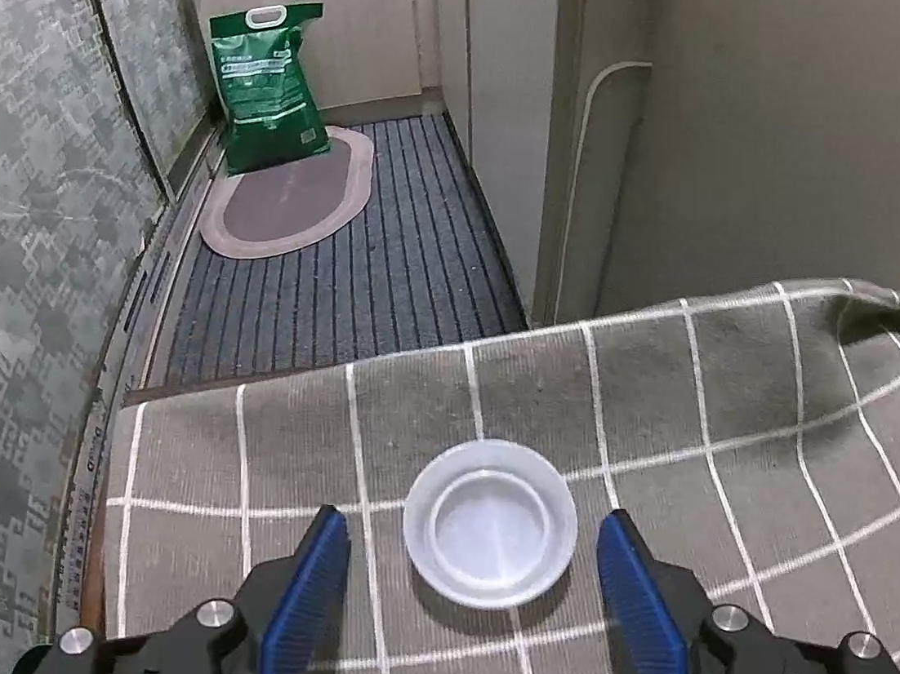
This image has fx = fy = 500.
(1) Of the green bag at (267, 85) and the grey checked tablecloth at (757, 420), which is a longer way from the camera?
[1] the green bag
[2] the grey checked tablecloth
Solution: 1
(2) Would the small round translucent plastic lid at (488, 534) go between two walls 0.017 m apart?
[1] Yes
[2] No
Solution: 2
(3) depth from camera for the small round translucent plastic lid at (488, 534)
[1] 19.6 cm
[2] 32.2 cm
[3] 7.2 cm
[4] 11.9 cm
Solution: 4
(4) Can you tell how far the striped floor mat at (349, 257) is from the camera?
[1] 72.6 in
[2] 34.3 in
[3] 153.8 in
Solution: 2
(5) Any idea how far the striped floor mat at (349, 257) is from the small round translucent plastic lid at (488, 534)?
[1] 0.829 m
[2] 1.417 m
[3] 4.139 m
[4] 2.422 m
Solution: 1
